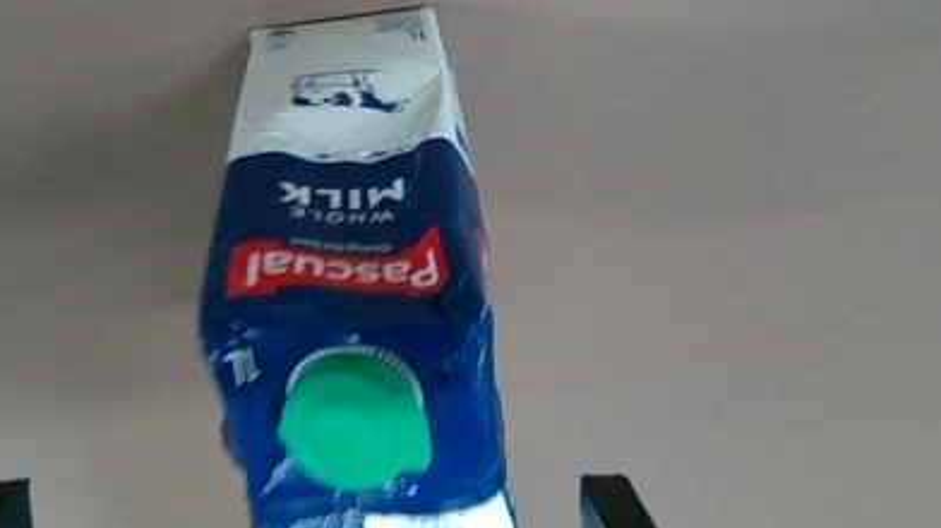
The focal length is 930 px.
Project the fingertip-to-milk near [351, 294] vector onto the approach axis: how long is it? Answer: 68 millimetres
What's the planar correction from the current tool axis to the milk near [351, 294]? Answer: right 7 millimetres, up 18 millimetres
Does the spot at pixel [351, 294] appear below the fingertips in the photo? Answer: no
